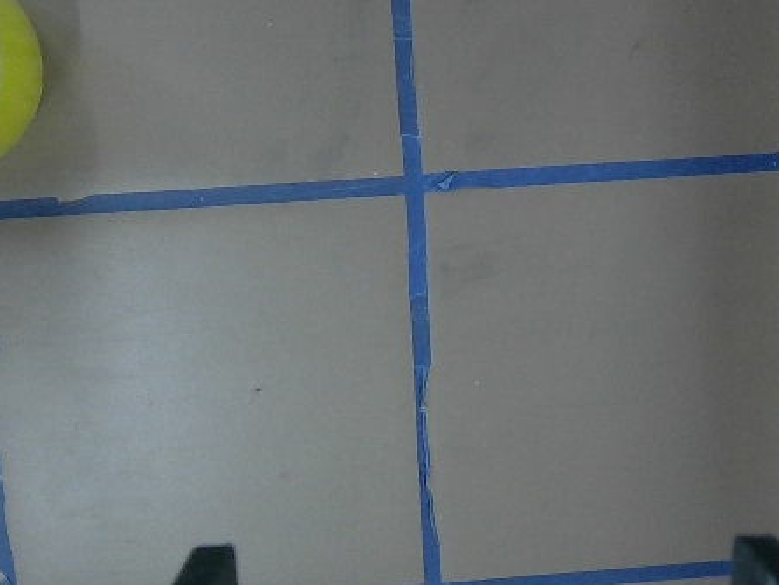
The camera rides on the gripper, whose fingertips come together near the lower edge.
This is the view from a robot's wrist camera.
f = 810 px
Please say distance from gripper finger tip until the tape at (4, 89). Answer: 33.2 cm
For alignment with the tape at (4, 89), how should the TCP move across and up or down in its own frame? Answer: left 20.7 cm, up 11.5 cm
